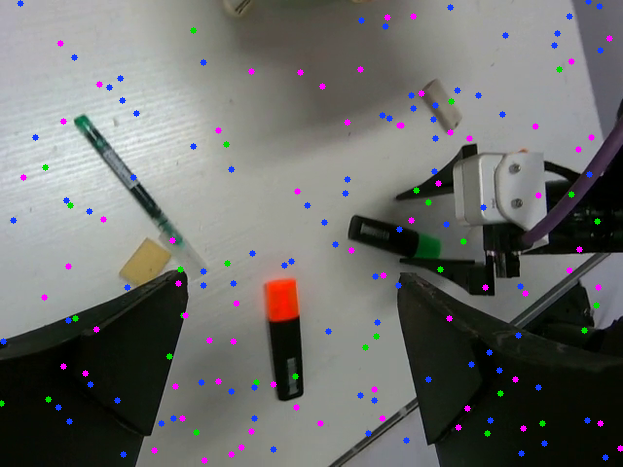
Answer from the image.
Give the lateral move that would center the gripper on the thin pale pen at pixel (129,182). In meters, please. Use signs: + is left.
0.122

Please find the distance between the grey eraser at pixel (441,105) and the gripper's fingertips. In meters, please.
0.332

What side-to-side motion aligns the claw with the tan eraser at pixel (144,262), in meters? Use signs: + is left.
0.111

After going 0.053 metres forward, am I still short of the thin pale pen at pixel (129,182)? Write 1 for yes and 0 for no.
1

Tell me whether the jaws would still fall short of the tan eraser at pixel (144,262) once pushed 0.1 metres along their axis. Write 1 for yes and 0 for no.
0

